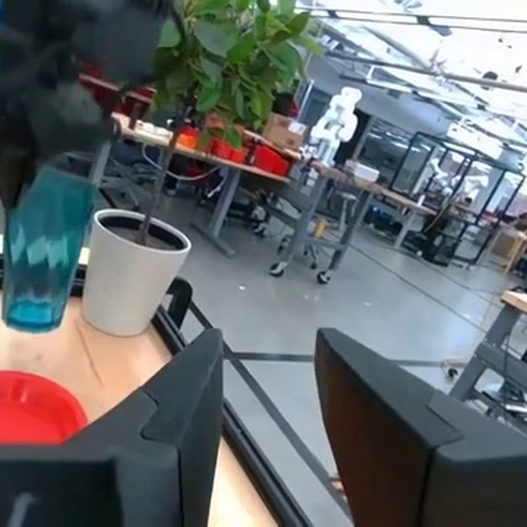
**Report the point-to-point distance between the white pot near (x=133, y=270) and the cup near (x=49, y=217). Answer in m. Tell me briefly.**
Around 0.155 m, point to point.

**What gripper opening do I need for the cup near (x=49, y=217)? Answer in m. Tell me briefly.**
roughly 0.071 m

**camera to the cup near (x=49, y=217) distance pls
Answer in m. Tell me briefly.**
Roughly 0.440 m.

